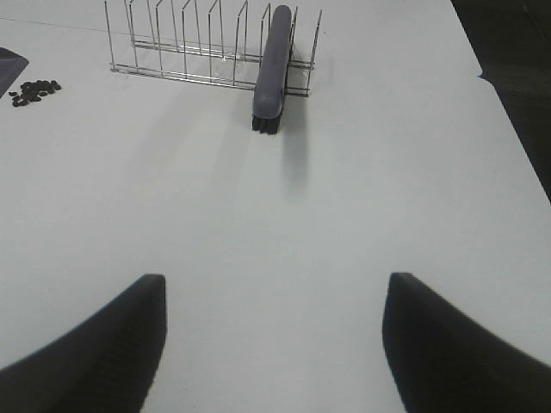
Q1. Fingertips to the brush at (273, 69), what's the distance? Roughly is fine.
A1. 39 cm.

